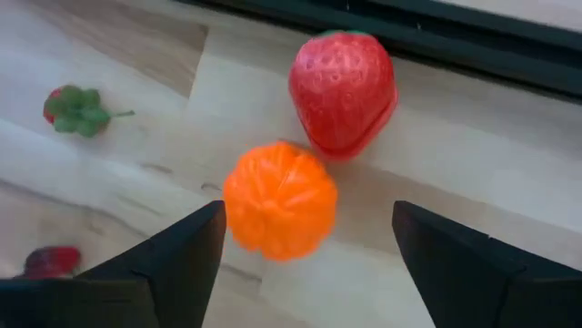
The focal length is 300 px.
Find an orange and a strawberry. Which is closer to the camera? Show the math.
Orange: pixel (279, 189), depth ≈ 11.6 cm
Strawberry: pixel (74, 110), depth ≈ 15.8 cm
Depths: 11.6 < 15.8
Closer to the camera: orange
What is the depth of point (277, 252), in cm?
12.3
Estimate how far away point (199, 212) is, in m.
0.093
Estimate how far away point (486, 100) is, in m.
0.132
